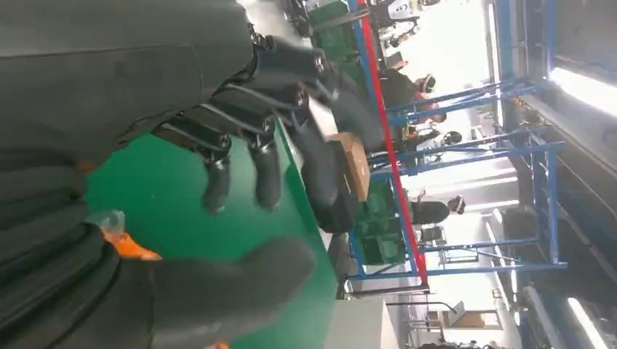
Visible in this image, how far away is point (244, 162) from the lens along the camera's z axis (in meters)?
0.664

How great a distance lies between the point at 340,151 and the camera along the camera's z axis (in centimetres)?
99.4

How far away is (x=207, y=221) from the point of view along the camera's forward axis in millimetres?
517

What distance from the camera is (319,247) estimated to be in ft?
3.116
